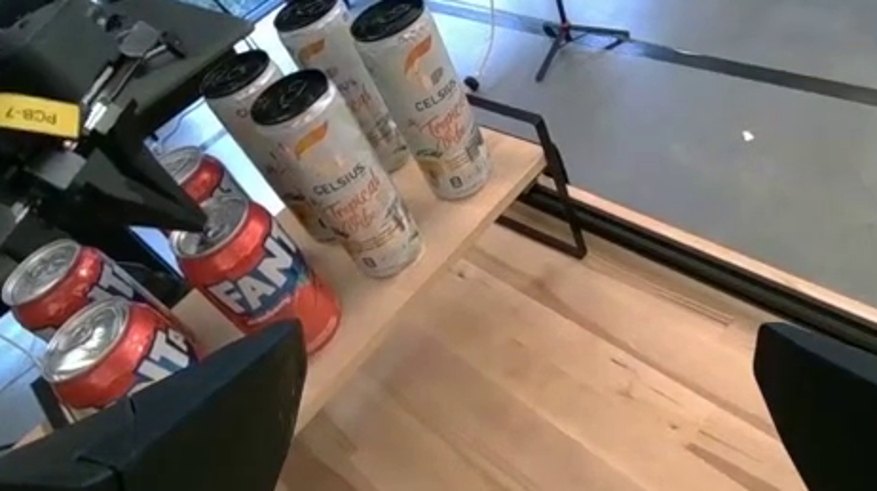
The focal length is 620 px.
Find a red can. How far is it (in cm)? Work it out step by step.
Position in the image: (242, 260)
Edges: (224, 314), (295, 243)
Apparent size = sqrt((295 - 224)^2 + (314 - 243)^2) = 100 px
Actual size ≈ 6.3 cm
Depth = focal length * actual size / apparent size = 620 * 6.3 / 100 = 39.1 cm
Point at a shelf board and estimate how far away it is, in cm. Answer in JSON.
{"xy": [452, 220], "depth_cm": 49.5}
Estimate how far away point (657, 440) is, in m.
0.479
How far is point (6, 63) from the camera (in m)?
0.274
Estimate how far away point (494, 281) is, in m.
0.636
